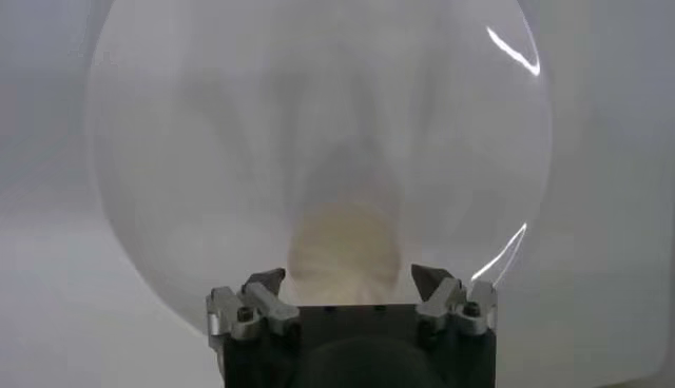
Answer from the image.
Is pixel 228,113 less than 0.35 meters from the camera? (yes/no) yes
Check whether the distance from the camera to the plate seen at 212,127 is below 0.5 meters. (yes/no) yes
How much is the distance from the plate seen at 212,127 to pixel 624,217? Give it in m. 0.365
